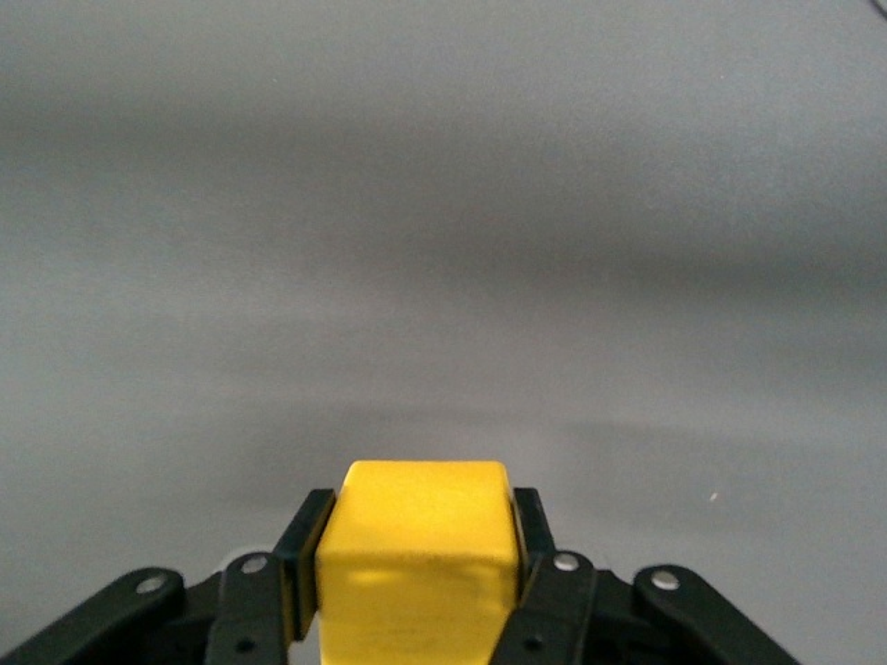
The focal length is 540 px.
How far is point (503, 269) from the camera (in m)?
0.31
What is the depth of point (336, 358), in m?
0.33
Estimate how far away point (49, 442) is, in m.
0.34
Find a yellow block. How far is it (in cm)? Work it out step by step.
Pixel: (417, 550)
Edge pixels: (316, 563), (517, 563)
Apparent size = 517 - 316 = 201 px
True size ≈ 4.6 cm
Distance = focal length * true size / apparent size = 540 * 4.6 / 201 = 12.4 cm
